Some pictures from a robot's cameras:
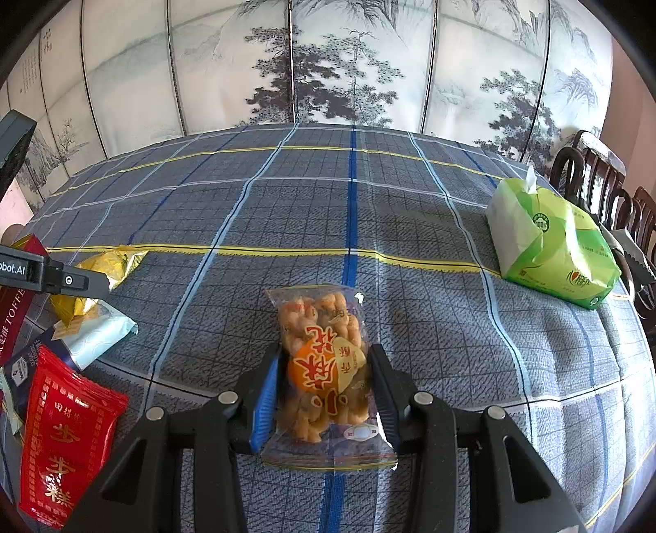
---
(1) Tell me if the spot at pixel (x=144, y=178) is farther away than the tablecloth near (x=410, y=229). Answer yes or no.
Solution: yes
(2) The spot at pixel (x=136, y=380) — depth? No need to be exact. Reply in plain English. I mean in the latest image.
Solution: It's 110mm away.
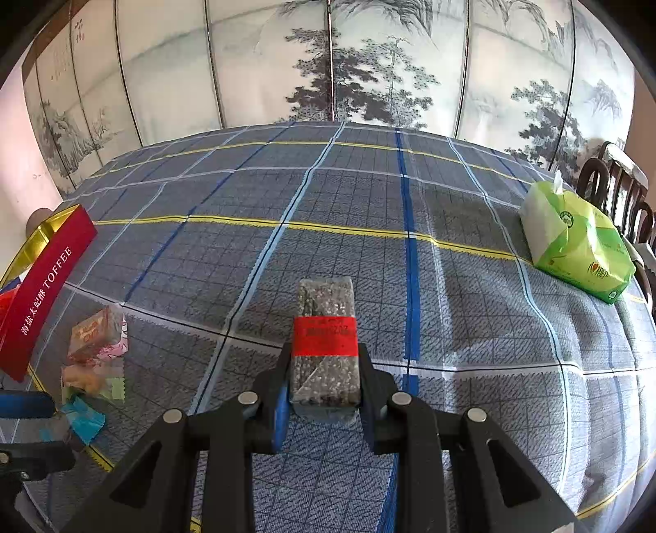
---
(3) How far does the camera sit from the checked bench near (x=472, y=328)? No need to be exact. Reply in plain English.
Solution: Around 131mm.
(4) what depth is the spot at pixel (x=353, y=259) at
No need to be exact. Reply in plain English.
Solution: Looks like 174mm.
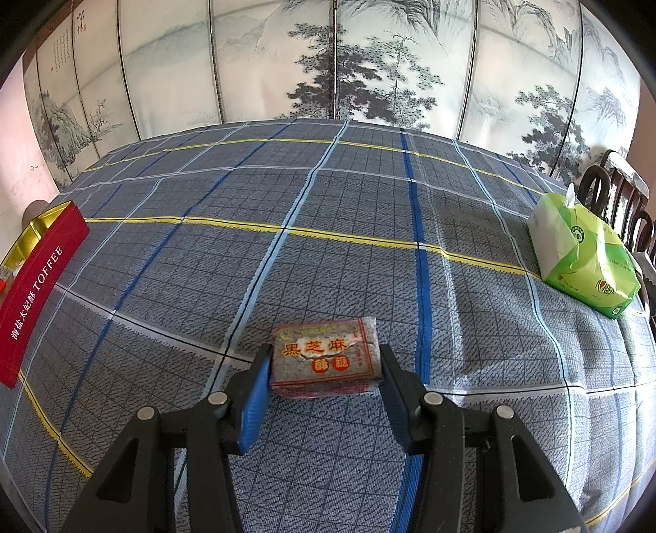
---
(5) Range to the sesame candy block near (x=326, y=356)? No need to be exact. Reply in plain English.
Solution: Depth: 104mm.
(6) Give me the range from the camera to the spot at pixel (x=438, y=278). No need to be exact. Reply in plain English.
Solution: I'd say 159mm.
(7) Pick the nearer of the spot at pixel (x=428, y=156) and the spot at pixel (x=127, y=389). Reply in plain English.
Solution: I'd say the spot at pixel (x=127, y=389).
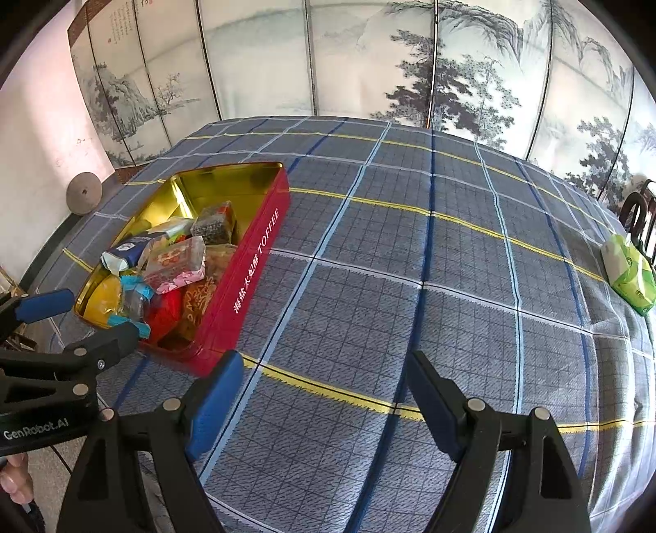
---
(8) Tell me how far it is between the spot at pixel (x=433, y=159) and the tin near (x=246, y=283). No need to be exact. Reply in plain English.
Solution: Best guess: 370mm.
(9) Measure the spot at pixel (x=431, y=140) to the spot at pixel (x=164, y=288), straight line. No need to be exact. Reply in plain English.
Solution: Roughly 529mm in a straight line.
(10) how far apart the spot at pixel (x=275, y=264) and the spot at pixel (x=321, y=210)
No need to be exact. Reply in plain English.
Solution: Looks like 92mm.
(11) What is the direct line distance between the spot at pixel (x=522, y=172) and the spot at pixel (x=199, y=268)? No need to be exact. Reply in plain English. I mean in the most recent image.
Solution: It comes to 582mm.
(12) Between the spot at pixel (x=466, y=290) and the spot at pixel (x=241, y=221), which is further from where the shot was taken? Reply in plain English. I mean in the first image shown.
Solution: I think the spot at pixel (x=241, y=221).
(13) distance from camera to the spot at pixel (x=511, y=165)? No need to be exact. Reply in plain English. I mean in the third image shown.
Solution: 347mm from the camera.
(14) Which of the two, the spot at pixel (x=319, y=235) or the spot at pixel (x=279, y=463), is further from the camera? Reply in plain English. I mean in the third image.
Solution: Looks like the spot at pixel (x=319, y=235).
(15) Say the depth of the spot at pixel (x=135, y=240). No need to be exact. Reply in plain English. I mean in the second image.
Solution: Approximately 207mm.
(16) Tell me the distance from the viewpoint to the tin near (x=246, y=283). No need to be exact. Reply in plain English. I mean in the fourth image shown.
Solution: About 196mm.
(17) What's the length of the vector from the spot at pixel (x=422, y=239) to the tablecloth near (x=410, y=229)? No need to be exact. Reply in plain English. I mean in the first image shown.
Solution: 14mm or so.
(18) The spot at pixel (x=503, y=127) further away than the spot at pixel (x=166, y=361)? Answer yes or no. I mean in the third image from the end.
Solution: yes
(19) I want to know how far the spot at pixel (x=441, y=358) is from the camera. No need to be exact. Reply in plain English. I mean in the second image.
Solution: 122mm or so.
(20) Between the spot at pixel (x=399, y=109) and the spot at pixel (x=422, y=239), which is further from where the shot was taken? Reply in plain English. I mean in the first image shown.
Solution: The spot at pixel (x=399, y=109) is the more distant one.
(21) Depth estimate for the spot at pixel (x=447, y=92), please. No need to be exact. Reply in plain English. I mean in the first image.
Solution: Depth: 645mm.
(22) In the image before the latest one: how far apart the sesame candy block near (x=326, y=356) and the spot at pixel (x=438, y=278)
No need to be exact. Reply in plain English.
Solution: It's about 101mm.
